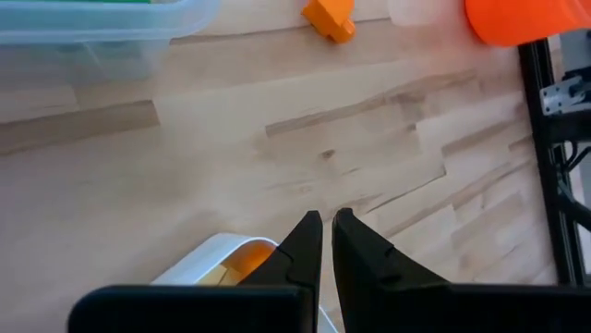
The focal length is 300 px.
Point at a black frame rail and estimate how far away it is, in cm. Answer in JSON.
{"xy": [536, 74], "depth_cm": 55.8}
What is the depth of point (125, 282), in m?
0.24
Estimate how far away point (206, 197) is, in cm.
27.7
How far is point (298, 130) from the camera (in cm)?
32.5
